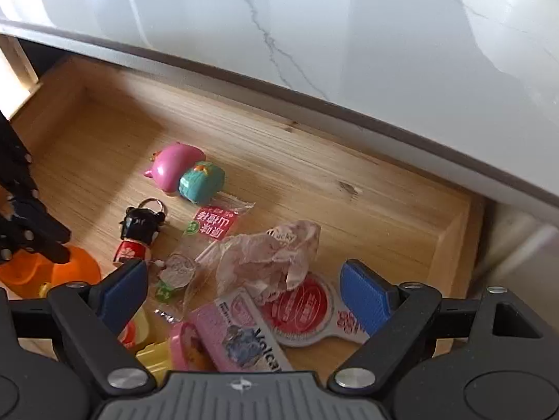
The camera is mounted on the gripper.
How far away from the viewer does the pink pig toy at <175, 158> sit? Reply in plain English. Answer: The pink pig toy at <175, 158> sits about 33.0 cm away.
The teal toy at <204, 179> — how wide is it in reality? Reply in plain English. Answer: Around 3.8 cm, I'd say.
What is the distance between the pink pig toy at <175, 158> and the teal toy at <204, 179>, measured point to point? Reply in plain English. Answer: Looks like 3.4 cm.
